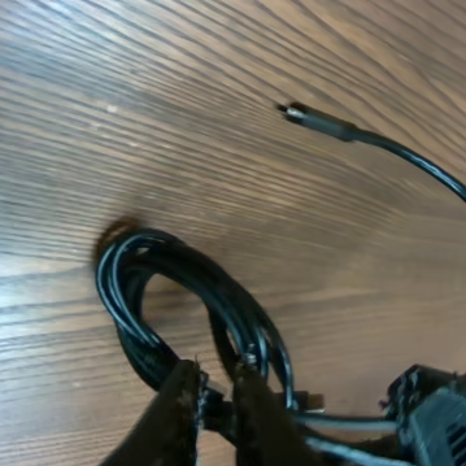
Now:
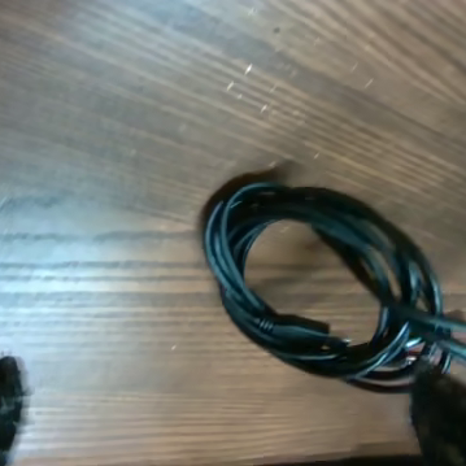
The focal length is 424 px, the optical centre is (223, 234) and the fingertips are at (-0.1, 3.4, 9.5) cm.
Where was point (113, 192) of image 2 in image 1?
out of view
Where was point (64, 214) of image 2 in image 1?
out of view
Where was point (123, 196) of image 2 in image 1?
out of view
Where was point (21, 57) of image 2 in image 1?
out of view
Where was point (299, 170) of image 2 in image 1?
[179, 199]
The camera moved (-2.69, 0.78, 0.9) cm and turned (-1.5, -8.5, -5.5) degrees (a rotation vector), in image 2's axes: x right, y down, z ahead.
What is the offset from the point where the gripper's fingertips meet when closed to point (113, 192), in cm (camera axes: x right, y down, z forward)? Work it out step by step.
Match in image 1: out of view, so can't triangulate
Depth by eye ≈ 19.3 cm
Right of the camera = (x - centre x) · depth / focal length = (113 - 223) · 19.3 / 424 = -5.0 cm
Down from the camera = (y - centre y) · depth / focal length = (192 - 234) · 19.3 / 424 = -1.9 cm
Offset = (right, down, depth) - fingertips = (-5.0, -1.9, 19.3) - (-0.1, 3.4, 9.5) = (-4.9, -5.3, 9.8) cm
If I closed now, would that point be between the fingertips? no
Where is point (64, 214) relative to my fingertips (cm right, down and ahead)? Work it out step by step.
Match in image 1: out of view, so can't triangulate
Depth by eye ≈ 19.1 cm
Right of the camera = (x - centre x) · depth / focal length = (64 - 223) · 19.1 / 424 = -7.2 cm
Down from the camera = (y - centre y) · depth / focal length = (214 - 234) · 19.1 / 424 = -0.9 cm
Offset = (right, down, depth) - fingertips = (-7.2, -0.9, 19.1) - (-0.1, 3.4, 9.5) = (-7.1, -4.3, 9.6) cm
If I closed now, would that point be between the fingertips? no
